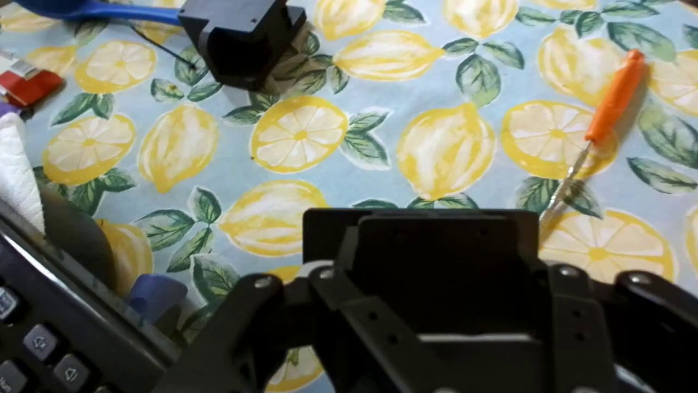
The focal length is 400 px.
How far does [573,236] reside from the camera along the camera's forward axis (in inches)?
10.18

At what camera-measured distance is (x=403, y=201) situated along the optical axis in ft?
0.94

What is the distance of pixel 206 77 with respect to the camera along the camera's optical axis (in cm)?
38.0

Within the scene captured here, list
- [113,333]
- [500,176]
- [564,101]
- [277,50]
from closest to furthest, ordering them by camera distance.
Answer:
[113,333]
[500,176]
[564,101]
[277,50]

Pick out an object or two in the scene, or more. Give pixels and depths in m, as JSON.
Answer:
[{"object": "black block", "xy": [244, 36], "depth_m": 0.332}, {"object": "bluish cylinder", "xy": [155, 295], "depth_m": 0.242}]

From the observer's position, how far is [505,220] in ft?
0.47

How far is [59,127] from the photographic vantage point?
1.213ft

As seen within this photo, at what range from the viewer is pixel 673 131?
288 mm

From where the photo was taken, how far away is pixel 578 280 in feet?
0.39

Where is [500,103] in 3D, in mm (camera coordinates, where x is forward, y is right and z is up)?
(318, 118, 76)

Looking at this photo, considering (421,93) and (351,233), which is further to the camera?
(421,93)

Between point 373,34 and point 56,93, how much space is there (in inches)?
12.44

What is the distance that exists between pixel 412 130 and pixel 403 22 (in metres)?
0.13

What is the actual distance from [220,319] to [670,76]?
1.224 ft

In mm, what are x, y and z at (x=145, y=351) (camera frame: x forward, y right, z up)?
(152, -78, -58)

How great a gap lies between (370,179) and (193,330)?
0.16m

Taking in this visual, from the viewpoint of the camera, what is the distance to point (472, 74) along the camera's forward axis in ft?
1.10

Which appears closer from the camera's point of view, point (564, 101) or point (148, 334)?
point (148, 334)
